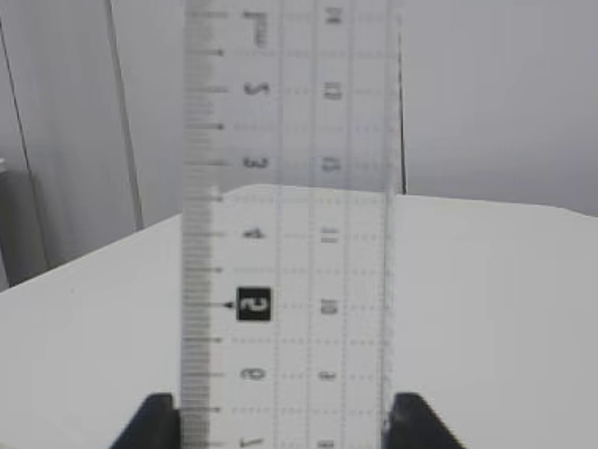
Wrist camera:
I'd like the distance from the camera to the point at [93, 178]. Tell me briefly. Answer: The depth is 1.316 m.
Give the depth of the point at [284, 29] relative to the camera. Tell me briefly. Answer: About 0.110 m.
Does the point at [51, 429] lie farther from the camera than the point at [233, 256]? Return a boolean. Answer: True
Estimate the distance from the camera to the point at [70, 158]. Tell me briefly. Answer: I'd say 1.352 m.
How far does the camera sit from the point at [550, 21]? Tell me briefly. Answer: 0.816 m.
